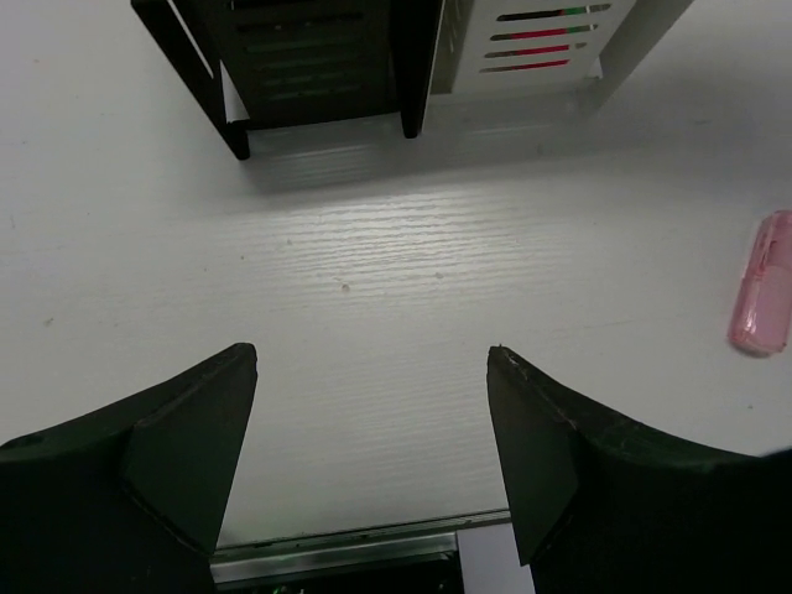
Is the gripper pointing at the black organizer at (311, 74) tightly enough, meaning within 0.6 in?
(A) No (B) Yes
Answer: A
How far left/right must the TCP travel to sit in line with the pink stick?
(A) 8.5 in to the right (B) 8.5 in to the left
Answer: A
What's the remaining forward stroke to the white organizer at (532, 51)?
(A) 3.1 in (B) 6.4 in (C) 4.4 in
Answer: B
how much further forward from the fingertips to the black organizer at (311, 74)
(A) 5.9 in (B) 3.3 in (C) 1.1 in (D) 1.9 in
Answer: A
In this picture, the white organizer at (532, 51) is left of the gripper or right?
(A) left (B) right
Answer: B
